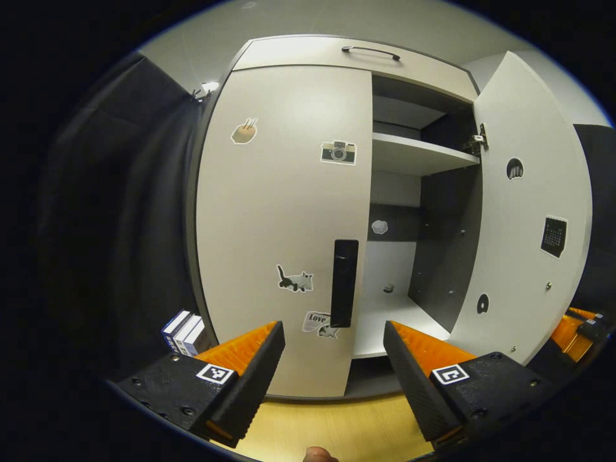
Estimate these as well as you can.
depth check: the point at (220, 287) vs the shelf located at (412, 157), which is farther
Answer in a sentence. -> For the point at (220, 287) versus the shelf located at (412, 157), the deeper object is the shelf located at (412, 157).
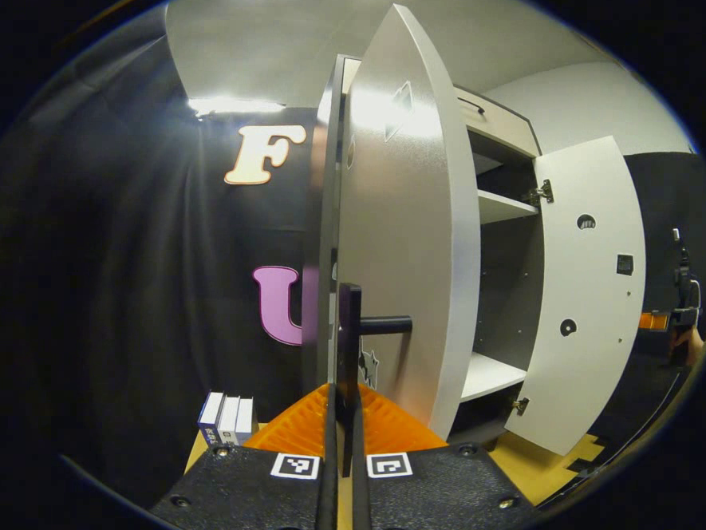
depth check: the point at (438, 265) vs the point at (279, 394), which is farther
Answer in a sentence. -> For the point at (438, 265) versus the point at (279, 394), the deeper object is the point at (279, 394).
